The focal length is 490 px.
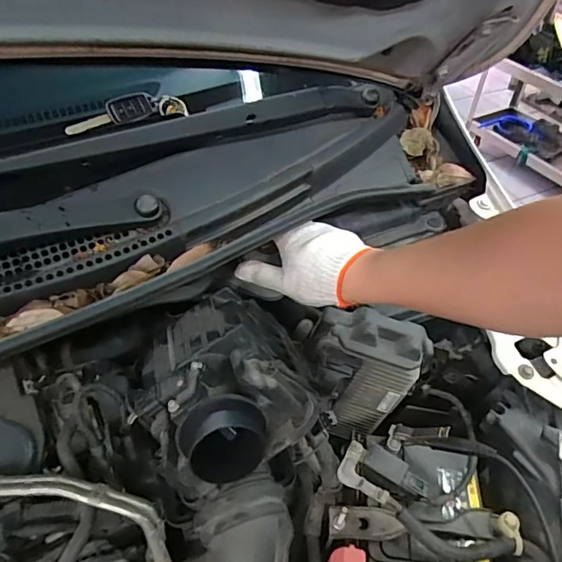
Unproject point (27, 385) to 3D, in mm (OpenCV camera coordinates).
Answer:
(-268, 111, 513)

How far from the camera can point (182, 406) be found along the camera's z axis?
40.6cm

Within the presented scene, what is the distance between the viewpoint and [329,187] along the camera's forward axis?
1.926 ft

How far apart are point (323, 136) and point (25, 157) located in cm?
34.1

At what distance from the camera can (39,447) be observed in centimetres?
46.7

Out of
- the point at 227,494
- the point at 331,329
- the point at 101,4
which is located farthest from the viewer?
the point at 331,329

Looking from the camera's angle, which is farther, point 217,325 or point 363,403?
point 363,403

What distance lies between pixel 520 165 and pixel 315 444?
237.6 cm

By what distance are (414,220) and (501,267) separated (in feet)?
1.046

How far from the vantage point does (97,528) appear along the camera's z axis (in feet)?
1.532

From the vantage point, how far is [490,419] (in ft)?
1.756

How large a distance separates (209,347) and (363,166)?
299 mm

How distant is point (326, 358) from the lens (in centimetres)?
56.5

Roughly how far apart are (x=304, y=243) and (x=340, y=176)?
4.99 inches

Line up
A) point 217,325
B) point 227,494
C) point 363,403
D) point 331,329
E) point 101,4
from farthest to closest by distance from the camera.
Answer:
1. point 363,403
2. point 331,329
3. point 217,325
4. point 227,494
5. point 101,4

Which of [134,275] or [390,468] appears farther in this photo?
[390,468]

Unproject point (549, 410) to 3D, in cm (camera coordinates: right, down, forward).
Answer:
(28.9, 14.0, 52.3)

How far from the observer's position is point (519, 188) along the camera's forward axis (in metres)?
2.462

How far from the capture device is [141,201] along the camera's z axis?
0.483 metres

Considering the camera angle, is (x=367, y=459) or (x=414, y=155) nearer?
(x=367, y=459)

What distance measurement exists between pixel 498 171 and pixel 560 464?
91.64 inches

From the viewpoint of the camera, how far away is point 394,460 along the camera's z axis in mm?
500

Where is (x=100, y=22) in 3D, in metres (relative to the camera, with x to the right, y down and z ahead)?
(-0.134, -0.192, 0.360)
